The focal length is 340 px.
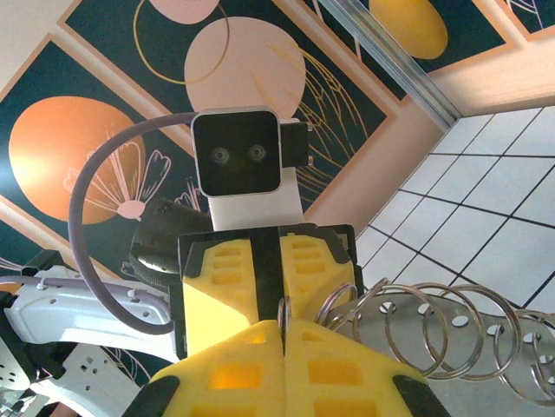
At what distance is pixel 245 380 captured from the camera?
7.0 cm

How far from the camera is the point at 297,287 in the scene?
0.361 ft

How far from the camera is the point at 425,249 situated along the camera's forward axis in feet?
1.763

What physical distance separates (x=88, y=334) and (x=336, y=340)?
310 millimetres

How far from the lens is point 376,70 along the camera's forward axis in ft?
2.456

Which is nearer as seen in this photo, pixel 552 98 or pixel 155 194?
pixel 552 98

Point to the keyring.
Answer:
(282, 311)

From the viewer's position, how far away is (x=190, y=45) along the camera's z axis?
0.690 m

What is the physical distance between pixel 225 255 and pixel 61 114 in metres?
0.702

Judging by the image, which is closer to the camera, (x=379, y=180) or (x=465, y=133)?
(x=465, y=133)

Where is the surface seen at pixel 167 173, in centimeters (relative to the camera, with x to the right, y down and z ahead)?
(-23.3, -8.3, 73.0)

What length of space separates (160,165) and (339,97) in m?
0.413

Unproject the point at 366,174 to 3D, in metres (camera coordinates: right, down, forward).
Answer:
(0.204, -0.087, 0.786)

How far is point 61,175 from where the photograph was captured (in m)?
0.698

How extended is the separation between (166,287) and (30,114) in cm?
62.5

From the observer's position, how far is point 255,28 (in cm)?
70.2

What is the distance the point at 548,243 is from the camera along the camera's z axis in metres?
0.376
